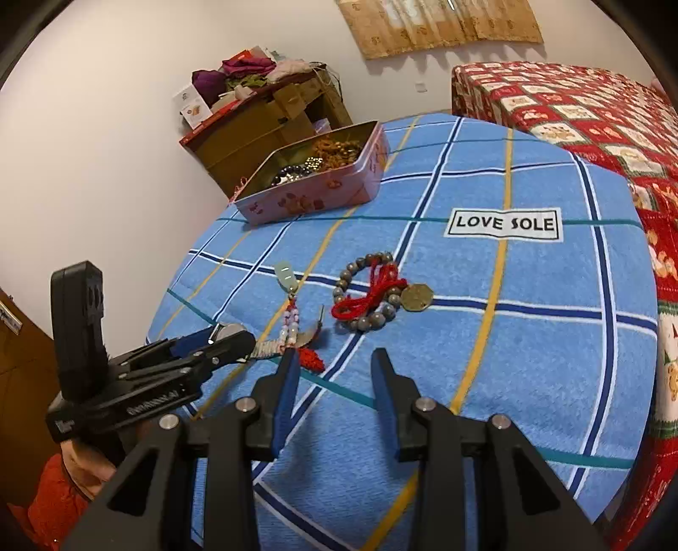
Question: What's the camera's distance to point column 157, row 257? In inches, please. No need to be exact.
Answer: 41

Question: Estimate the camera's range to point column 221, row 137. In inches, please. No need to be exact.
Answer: 44

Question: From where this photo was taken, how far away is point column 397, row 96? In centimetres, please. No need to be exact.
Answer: 165

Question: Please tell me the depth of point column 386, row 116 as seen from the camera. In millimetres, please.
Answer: 1842

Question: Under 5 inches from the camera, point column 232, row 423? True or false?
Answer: True

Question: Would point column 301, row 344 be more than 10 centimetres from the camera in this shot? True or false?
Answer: True

